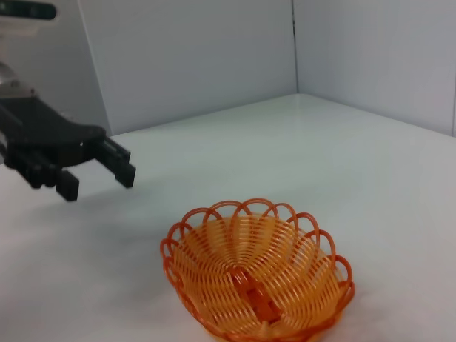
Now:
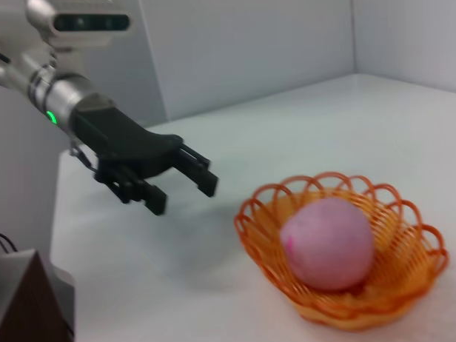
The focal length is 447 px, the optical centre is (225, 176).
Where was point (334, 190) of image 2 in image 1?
[261, 216]
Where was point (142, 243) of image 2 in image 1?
[70, 266]
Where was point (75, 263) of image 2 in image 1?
out of view
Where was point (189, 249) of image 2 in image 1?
[118, 273]
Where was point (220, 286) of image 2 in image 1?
[145, 314]
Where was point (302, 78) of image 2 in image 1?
[248, 96]
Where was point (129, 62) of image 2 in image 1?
[75, 70]
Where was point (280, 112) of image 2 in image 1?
[225, 129]
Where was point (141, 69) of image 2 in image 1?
[87, 78]
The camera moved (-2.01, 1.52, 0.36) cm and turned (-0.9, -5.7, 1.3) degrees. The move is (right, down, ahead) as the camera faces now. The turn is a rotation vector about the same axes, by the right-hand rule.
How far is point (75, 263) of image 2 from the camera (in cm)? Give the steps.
Same point in image 1: out of view, so can't triangulate
Estimated depth ≈ 41.1 cm
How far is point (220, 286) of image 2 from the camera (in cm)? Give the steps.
Same point in image 1: (145, 314)
Lens distortion: small
Without the rotation = (145, 314) rotated by (0.9, 5.7, -1.3) degrees = (194, 306)
Disparity in x = 194 - 220 = -26 px
Pixels from centre = 194 - 225 = -31 px
Depth = (focal length * move right - pixels from centre * move ahead) / disparity = (447 * (-2.01) - (-31) * 0.36) / (-26) = (-898.47 - (-11.16)) / (-26) = -887.31 / (-26) = 34.1 cm
